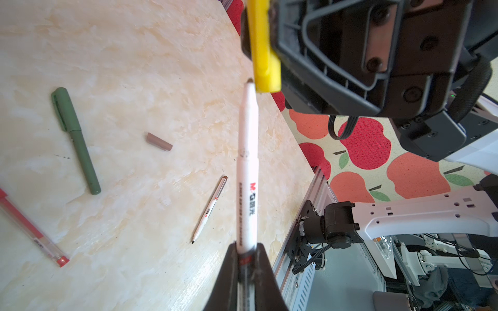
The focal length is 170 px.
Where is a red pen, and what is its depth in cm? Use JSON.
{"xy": [44, 243], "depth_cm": 17.7}
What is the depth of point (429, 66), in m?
0.081
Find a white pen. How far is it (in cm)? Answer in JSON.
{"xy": [210, 207], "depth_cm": 31.7}
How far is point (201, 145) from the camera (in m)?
0.360
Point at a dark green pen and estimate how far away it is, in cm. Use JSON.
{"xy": [64, 109], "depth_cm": 22.0}
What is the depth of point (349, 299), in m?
0.539
